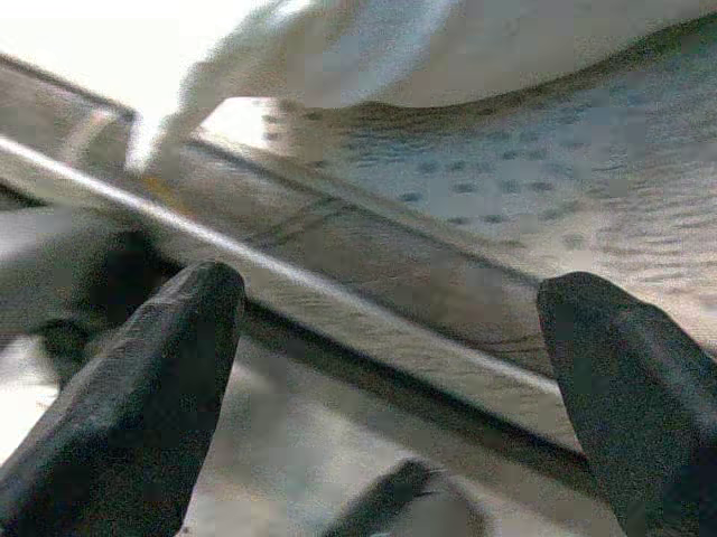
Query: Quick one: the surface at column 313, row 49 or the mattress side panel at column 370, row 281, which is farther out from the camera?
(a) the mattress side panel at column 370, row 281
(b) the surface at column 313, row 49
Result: a
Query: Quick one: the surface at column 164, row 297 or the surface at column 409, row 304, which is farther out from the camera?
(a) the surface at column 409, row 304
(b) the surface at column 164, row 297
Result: a
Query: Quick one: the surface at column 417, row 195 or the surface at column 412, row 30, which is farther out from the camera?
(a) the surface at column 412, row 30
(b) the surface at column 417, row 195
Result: b
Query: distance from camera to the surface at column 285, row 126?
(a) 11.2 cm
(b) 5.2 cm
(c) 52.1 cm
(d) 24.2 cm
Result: d
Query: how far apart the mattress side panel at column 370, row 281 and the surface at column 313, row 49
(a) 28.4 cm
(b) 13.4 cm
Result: b
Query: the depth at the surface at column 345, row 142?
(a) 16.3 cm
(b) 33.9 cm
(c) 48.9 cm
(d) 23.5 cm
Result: d
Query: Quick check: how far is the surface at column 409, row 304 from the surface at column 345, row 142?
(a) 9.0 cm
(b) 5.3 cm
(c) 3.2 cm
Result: a
